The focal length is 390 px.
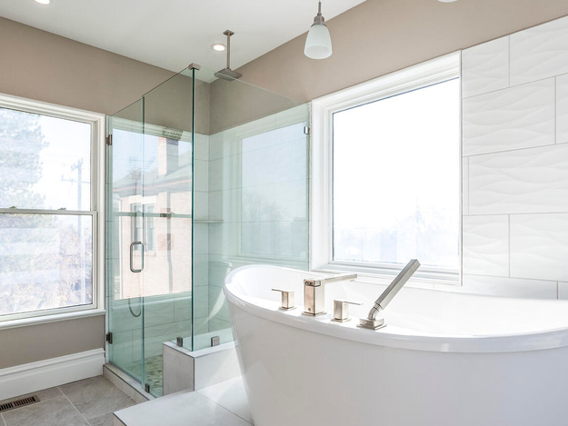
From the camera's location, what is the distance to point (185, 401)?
1.84 m

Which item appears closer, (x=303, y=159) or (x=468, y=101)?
(x=468, y=101)

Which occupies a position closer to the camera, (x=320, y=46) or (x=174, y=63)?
(x=320, y=46)

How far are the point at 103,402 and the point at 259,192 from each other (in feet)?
5.50

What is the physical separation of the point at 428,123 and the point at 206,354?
5.97ft

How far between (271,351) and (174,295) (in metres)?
1.12

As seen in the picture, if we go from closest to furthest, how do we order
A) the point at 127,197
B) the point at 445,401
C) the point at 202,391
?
the point at 445,401 < the point at 202,391 < the point at 127,197

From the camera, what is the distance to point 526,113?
70.0 inches

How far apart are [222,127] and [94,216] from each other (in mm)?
1447

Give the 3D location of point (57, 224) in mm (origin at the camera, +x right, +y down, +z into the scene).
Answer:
(-1649, 91, 2888)

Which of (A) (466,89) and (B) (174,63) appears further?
(B) (174,63)

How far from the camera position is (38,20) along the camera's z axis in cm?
273

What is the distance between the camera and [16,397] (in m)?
2.58

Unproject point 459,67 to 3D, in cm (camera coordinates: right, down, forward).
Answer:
(92, -76, 204)

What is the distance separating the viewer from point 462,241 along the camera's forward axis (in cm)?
198

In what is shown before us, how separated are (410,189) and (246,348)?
1444 mm

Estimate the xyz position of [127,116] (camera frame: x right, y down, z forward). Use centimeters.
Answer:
(-112, -69, 284)

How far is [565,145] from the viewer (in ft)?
5.44

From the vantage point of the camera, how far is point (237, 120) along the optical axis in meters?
2.42

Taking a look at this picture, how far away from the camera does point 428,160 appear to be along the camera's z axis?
2286mm

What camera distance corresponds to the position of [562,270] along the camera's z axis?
1647 mm

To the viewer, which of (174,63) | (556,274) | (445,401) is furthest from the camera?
(174,63)

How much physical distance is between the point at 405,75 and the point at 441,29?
0.98ft
